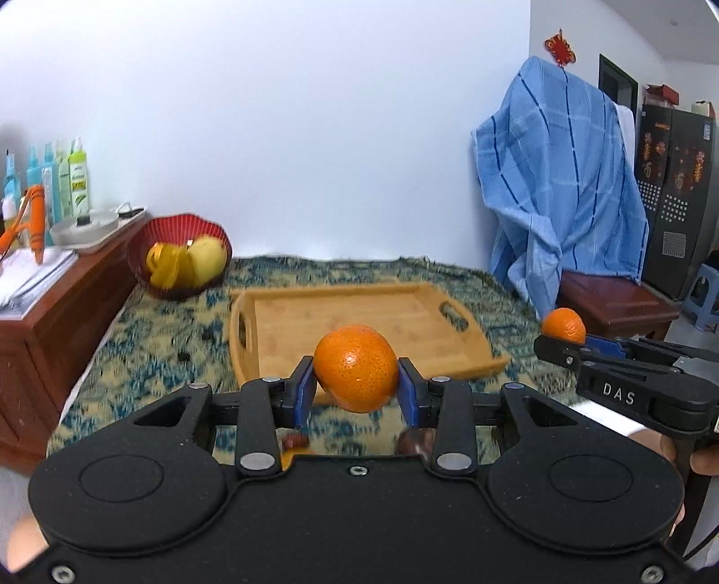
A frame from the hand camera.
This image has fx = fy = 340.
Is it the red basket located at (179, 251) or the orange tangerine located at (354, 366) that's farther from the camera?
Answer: That's the red basket.
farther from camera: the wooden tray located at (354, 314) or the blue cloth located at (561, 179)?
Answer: Looks like the blue cloth.
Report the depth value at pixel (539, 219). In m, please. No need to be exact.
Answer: 0.77 m, roughly.
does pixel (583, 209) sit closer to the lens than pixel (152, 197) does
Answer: No
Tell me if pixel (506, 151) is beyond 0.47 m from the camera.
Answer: Yes
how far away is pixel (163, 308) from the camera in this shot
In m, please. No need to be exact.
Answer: Maybe 0.54 m.
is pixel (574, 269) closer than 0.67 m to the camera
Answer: No
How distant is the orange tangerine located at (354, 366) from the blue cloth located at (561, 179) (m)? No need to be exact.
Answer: They're about 0.97 m apart.
